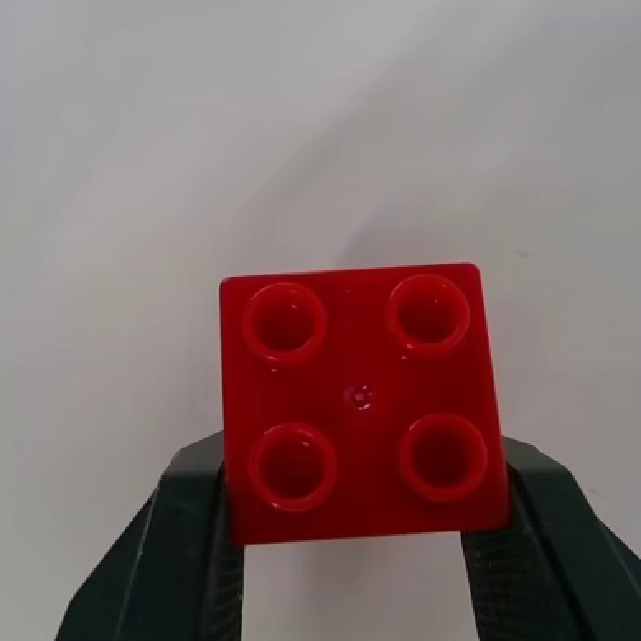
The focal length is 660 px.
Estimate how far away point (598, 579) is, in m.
0.063
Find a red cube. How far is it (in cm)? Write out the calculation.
Position in the image: (360, 404)
Edges: (225, 411), (494, 394)
Span in the image = √((494 - 225)² + (411 - 394)²) = 270 px
Real span ≈ 3.3 cm
Depth = focal length · real span / span in the image = 660 · 3.3 / 270 = 8.1 cm
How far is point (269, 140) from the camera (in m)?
0.146
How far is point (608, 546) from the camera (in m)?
0.067
